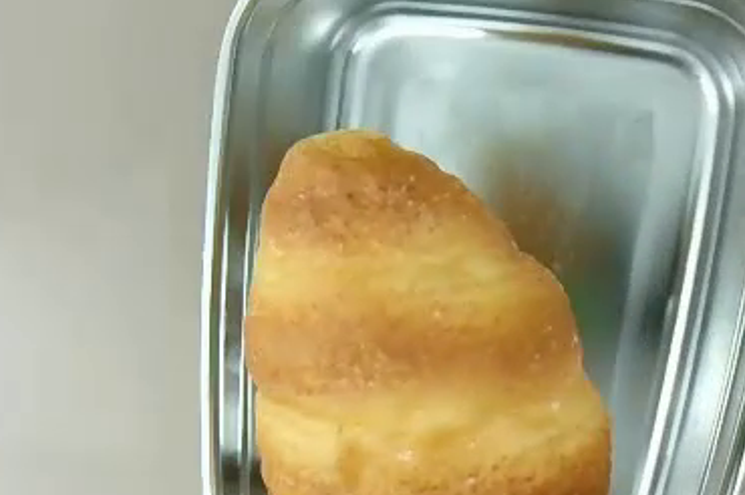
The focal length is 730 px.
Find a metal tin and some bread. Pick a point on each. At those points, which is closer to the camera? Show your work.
Metal tin: at (619, 97), depth ~ 18.7 cm
Bread: at (435, 435), depth ~ 8.4 cm
Depths: 8.4 < 18.7
Closer: bread
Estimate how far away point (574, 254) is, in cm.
19.9
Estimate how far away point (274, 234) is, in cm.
9.6
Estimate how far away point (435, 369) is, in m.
0.09
